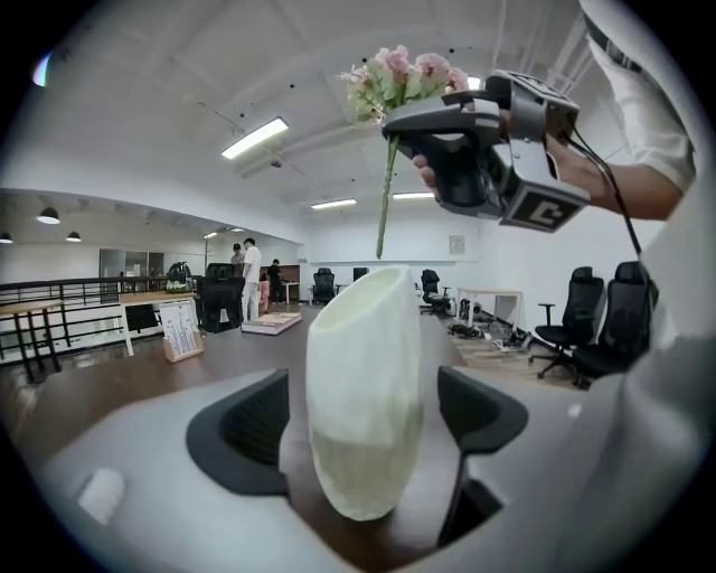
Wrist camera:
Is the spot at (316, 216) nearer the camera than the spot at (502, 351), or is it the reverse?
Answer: The spot at (502, 351) is in front.
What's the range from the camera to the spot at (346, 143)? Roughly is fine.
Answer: Roughly 2.3 m from the viewpoint.
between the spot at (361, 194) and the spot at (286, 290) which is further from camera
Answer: The spot at (286, 290), it's more distant.
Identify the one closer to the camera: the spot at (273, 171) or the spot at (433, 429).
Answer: Going with the spot at (433, 429).
